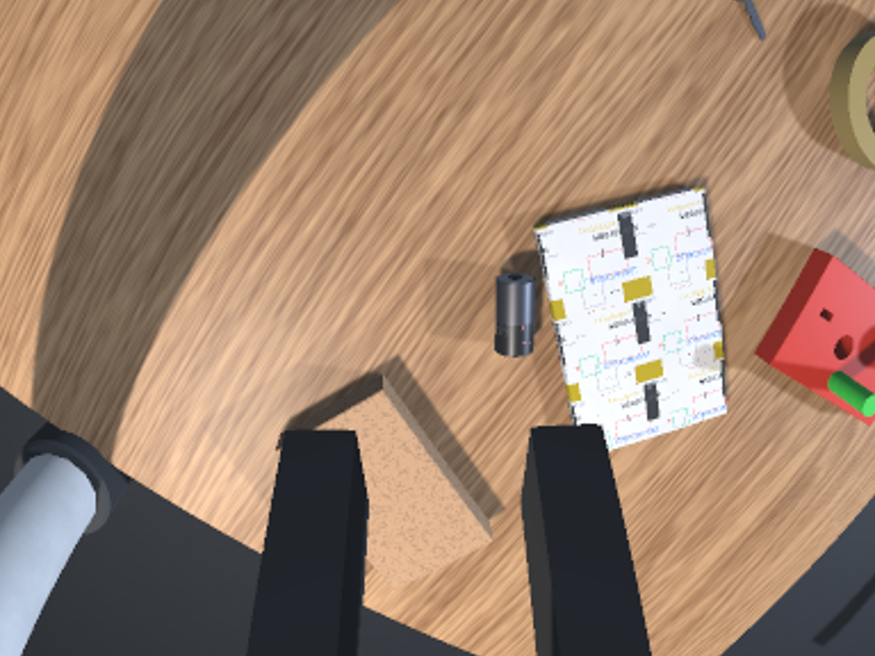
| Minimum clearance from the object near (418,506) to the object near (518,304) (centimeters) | 7.5 |
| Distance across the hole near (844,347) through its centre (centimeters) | 2.1 |
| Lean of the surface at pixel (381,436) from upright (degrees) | 90 |
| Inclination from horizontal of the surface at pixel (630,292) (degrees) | 0 |
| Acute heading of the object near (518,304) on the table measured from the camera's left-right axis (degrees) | 89 |
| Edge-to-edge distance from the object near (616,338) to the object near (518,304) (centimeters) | 0.8 |
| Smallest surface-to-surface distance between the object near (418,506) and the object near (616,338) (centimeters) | 8.7 |
